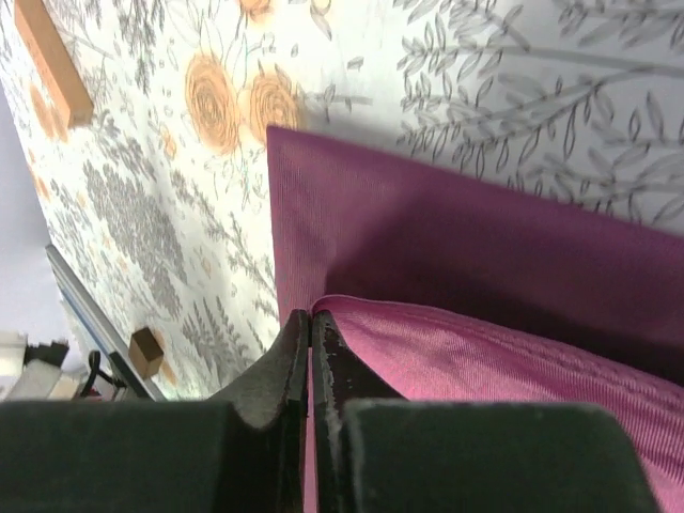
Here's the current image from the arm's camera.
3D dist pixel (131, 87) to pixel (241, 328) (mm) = 138
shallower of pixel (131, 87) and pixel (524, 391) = pixel (524, 391)
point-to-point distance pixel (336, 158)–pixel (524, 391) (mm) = 82
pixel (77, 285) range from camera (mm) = 563
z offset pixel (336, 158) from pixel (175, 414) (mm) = 108
